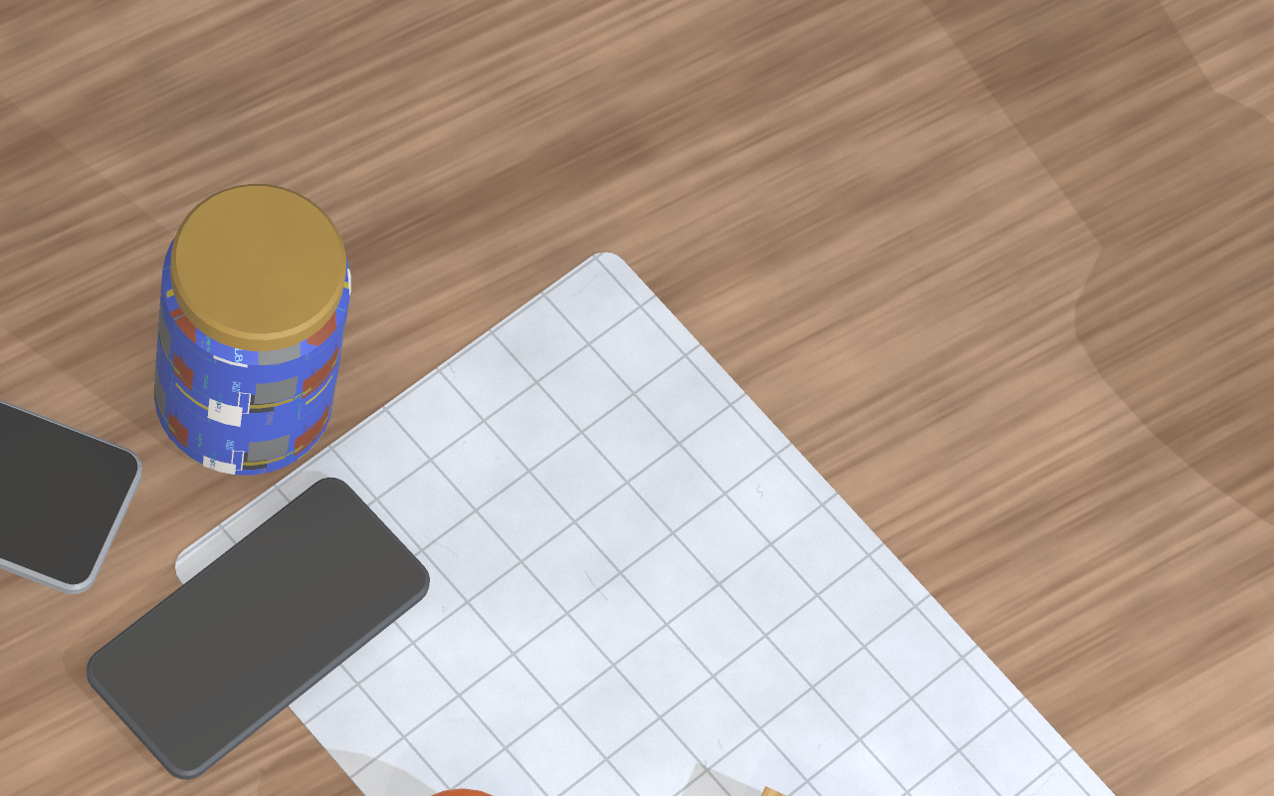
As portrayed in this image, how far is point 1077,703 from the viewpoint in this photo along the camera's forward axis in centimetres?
201.1

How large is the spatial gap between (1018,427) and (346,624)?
0.331m

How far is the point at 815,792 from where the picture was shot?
1.975m

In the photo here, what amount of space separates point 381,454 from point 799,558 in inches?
7.68

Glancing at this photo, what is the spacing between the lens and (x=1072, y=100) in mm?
2145

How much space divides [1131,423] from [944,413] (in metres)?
0.088

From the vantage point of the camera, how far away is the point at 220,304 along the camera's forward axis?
1.885 meters

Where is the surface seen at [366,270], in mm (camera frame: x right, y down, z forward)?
(-125, -59, 2058)

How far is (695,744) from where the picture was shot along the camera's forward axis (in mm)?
1977

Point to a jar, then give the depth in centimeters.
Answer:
(251, 329), 188.2 centimeters

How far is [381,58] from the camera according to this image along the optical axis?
2.107 m

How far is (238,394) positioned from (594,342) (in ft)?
0.665

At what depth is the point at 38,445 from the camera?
199.1cm

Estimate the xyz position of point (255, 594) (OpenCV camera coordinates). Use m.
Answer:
(-0.169, 0.087, 1.972)

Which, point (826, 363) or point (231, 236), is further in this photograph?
point (826, 363)

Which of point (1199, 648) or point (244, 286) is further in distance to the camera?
point (1199, 648)

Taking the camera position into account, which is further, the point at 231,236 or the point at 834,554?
the point at 834,554

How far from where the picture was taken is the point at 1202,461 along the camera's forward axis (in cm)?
207.1
